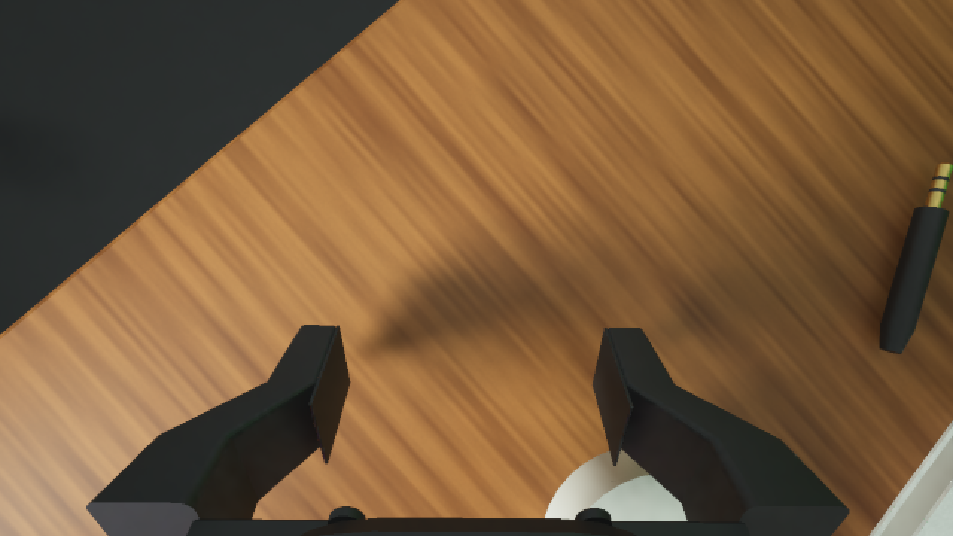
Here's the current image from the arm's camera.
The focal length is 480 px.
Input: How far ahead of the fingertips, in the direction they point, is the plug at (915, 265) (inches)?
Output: Roughly 0.9 inches ahead of the tips.
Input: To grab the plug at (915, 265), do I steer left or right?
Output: right
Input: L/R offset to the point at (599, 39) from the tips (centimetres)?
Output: Something like 3.6 centimetres right.
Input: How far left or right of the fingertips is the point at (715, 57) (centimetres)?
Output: It's 6.9 centimetres right.
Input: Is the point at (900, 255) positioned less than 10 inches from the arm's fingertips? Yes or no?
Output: yes
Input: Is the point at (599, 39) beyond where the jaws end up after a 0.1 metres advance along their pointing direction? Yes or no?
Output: no
